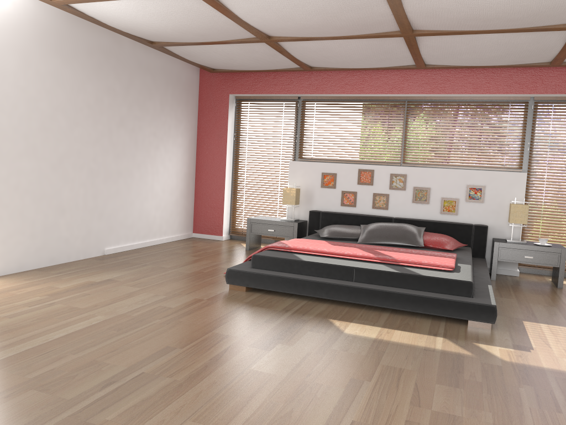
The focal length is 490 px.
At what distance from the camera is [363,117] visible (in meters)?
6.52

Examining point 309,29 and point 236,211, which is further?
point 236,211

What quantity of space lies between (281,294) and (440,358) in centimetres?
161

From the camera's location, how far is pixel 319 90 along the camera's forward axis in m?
6.51

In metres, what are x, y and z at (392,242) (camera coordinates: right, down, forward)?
(1.19, 0.32, 5.34)

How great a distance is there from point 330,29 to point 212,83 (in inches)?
121

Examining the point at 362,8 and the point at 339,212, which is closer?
the point at 362,8

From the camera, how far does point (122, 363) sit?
2602mm

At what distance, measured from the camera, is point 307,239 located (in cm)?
530

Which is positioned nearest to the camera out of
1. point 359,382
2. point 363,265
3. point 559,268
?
point 359,382

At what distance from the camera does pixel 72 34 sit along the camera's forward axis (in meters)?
4.85

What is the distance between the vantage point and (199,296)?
401 centimetres

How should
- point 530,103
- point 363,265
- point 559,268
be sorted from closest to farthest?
point 363,265
point 559,268
point 530,103

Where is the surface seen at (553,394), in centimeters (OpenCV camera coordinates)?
(139, 94, 253)

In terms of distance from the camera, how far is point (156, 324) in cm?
327

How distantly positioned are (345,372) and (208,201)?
488 cm

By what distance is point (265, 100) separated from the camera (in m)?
7.03

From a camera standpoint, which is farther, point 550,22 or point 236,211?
point 236,211

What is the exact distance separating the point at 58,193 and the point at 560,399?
14.7ft

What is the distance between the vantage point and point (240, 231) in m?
7.24

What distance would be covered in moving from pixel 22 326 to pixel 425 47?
4248mm

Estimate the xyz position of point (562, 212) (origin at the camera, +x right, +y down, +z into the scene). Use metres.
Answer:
(3.28, 0.00, 5.75)

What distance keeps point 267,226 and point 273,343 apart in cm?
334
